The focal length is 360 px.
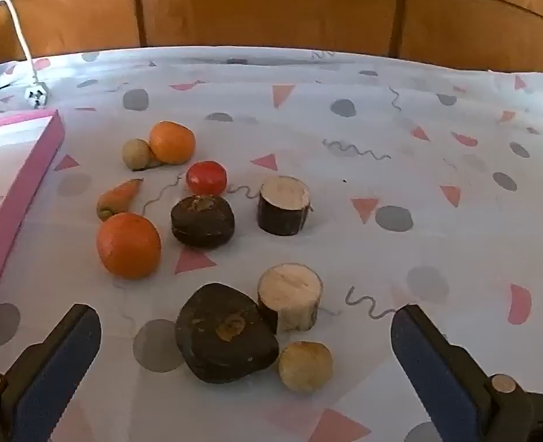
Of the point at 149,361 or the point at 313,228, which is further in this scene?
the point at 313,228

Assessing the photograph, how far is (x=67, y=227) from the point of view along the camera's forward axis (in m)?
0.22

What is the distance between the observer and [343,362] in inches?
6.73

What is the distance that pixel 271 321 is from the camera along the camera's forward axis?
0.18 metres

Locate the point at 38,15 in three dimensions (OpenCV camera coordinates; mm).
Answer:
(-362, -319, 401)

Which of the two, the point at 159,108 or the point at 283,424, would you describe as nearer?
the point at 283,424

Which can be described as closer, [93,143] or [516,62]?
[93,143]

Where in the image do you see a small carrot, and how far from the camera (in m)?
[118, 198], 0.234 m

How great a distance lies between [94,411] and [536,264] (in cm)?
31.0

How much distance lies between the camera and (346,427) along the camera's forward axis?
0.471 ft

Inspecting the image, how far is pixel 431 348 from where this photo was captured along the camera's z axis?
83 mm

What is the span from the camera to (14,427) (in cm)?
4.9

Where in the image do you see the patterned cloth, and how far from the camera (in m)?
[427, 144], 0.346 m

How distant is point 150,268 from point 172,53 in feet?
1.24

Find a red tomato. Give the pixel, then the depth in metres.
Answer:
(207,177), 0.254 metres

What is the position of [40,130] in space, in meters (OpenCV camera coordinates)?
(-0.232, -0.089, 0.297)

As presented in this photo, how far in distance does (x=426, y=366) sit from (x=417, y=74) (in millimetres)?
497

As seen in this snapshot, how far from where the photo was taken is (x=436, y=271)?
22.0cm

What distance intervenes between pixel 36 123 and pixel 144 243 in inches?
8.83

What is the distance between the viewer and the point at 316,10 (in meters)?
0.45
